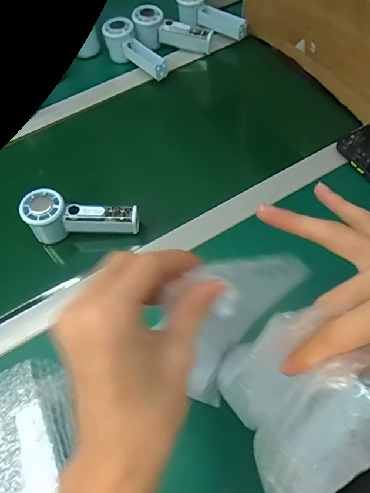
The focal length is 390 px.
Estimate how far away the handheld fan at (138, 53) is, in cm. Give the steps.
Edges: (106, 21), (159, 81)
Physical size: about 14.6 cm
Apparent size = sqrt((159 - 106)^2 + (81 - 21)^2) = 80 px
Distance = focal length * physical size / apparent size = 390 * 14.6 / 80 = 71.2 cm
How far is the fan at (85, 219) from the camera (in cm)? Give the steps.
Edges: (21, 220), (135, 205)
Physical size: about 15.8 cm
Apparent size = sqrt((135 - 21)^2 + (220 - 205)^2) = 115 px
Distance = focal length * physical size / apparent size = 390 * 15.8 / 115 = 53.6 cm
